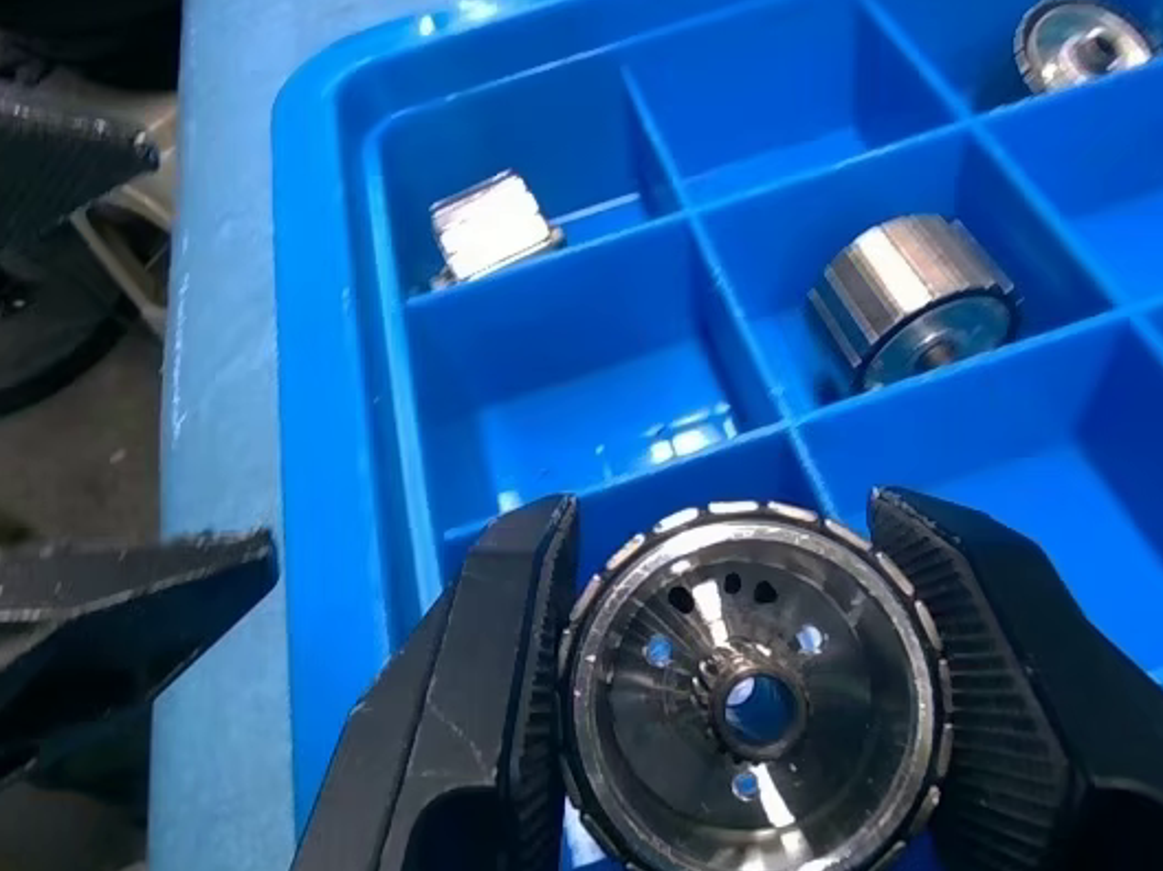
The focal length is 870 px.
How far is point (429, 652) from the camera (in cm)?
7.1
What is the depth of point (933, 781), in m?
0.073
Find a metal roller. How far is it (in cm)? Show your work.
Pixel: (913, 300)
Edge pixels: (823, 324), (994, 266)
Span in the image = √((994 - 823)² + (324 - 266)²) = 181 px
Physical span ≈ 3.1 cm
Distance from the camera = focal length × physical span / span in the image = 870 × 3.1 / 181 = 14.9 cm
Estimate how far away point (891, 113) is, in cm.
19.0
